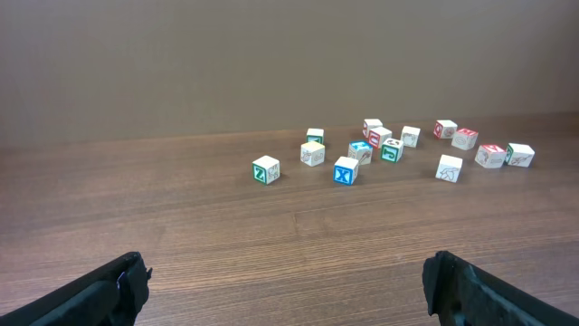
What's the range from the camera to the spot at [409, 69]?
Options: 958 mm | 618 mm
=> 618 mm
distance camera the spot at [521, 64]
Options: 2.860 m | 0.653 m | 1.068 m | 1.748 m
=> 0.653 m
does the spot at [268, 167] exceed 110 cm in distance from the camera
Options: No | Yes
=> No
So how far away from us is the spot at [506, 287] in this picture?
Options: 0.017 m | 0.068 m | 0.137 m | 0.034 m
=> 0.068 m
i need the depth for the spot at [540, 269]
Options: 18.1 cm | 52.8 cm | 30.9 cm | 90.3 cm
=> 30.9 cm
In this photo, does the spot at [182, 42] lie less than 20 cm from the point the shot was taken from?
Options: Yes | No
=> No
